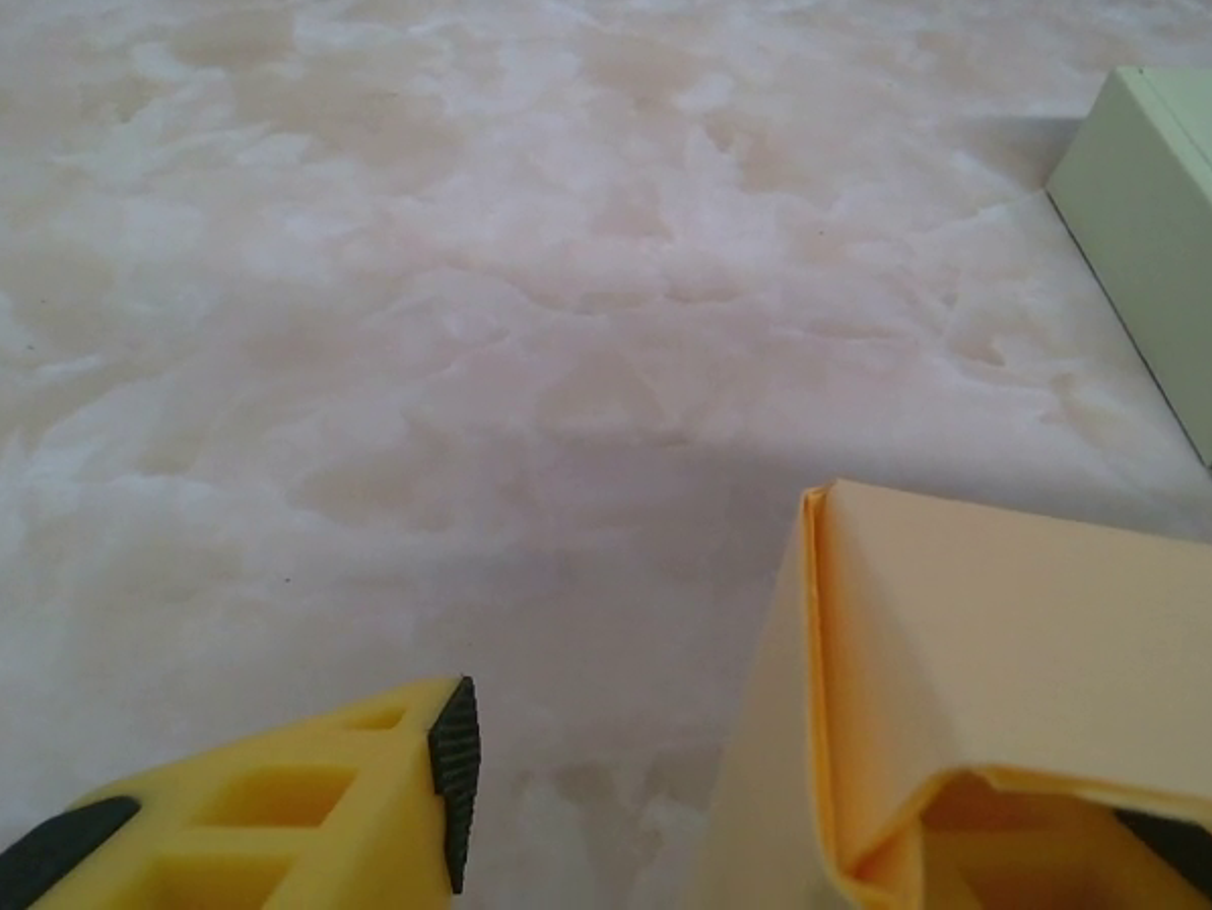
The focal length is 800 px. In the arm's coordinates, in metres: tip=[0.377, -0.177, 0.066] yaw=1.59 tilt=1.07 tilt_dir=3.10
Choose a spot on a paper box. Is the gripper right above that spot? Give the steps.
Paper box: at (979, 681)
Where the gripper would land: (589, 807)
Error right in the picture ≈ 0.022 m
Error up in the picture ≈ -0.008 m, ignoring height (the point only appears above the landing spot because of the viewpoint)
Picture right, in the arm's axes = (cos(yaw), sin(yaw)) = (cos(1.59), sin(1.59)) = (-0.019, 1.000)
Picture up, in the arm's axes = (-sin(yaw), cos(yaw)) = (-1.000, -0.019)
Move = error right × picture right + error up × picture up = 0.022 × (-0.019, 1.000) + (-0.008) × (-1.000, -0.019) = (0.008, 0.022) m
New position = tip + move = (0.377, -0.177) + (0.008, 0.022) = (0.385, -0.155) m
Distance to move = √(0.008² + 0.022²) = 0.023 m
Lined up (within 0.02 m)? 0.023 ≥ 0.02, so no
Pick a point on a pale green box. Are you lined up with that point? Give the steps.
Pale green box: at (1164, 187)
Where the gripper would land: (589, 807)
Error right in the picture ≈ 0.137 m
Error up in the picture ≈ 0.134 m
Picture right, in the arm's axes = (cos(yaw), sin(yaw)) = (cos(1.59), sin(1.59)) = (-0.019, 1.000)
Picture up, in the arm's axes = (-sin(yaw), cos(yaw)) = (-1.000, -0.019)
Move = error right × picture right + error up × picture up = 0.137 × (-0.019, 1.000) + 0.134 × (-1.000, -0.019) = (-0.137, 0.134) m
New position = tip + move = (0.377, -0.177) + (-0.137, 0.134) = (0.240, -0.043) m
Distance to move = √((-0.137)² + 0.134²) = 0.192 m
Lined up (within 0.02 m)? 0.192 ≥ 0.02, so no
